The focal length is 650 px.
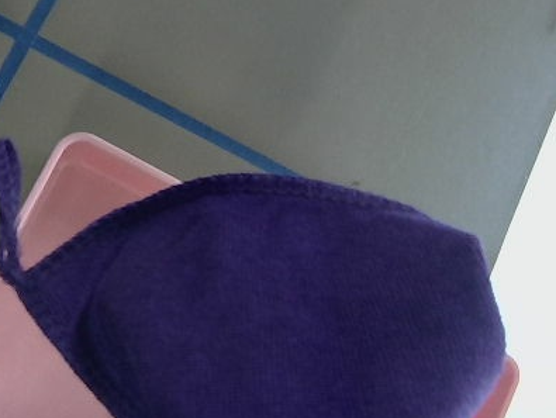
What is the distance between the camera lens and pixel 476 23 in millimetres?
545

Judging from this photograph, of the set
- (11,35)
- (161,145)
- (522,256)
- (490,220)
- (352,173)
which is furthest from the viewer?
(522,256)

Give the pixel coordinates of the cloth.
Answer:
(286, 323)

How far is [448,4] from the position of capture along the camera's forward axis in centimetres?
53.4

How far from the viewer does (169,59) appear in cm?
45.1

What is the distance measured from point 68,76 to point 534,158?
15.36 inches

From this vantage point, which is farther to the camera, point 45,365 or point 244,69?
point 244,69

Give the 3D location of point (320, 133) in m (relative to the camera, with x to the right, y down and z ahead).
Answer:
(0.032, -0.058, 0.497)

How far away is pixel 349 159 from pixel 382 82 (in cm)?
6.8

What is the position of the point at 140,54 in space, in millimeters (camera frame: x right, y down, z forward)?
(-96, -108, 443)

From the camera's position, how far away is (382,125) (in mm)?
517

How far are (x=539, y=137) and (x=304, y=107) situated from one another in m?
0.220

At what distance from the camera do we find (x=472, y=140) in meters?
0.547

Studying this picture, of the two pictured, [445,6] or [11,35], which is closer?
[11,35]

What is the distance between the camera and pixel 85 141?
1.098ft

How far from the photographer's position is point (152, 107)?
0.448m

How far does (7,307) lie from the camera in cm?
41.6

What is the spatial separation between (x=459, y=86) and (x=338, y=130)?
0.382 feet
